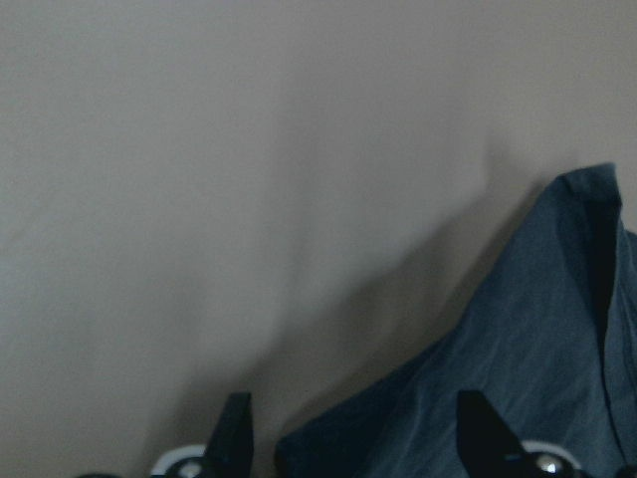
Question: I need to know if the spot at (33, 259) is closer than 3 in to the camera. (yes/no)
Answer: No

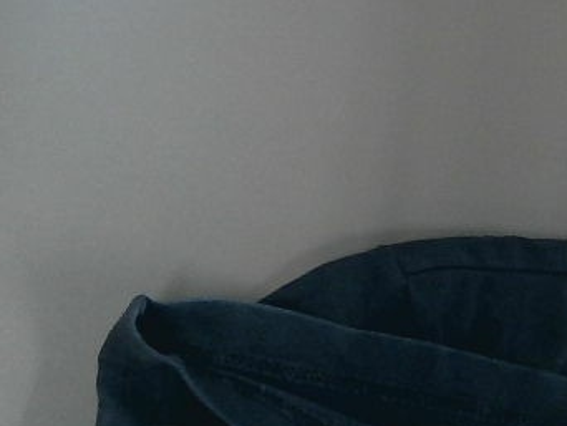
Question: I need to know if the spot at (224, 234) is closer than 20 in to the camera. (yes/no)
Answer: Yes

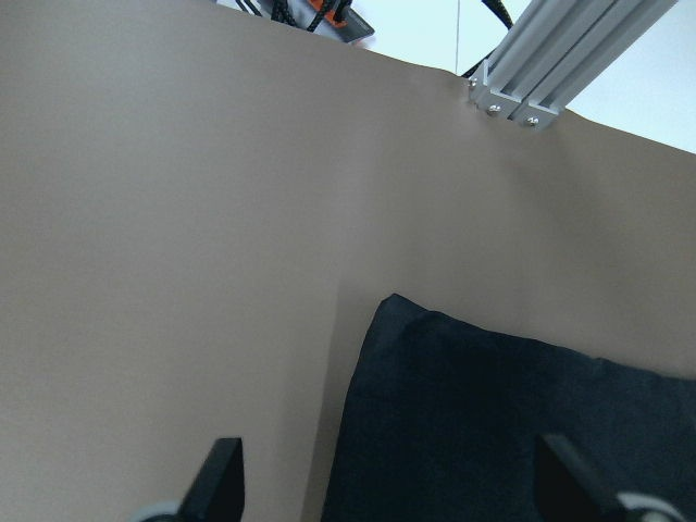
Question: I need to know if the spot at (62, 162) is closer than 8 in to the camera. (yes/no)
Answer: No

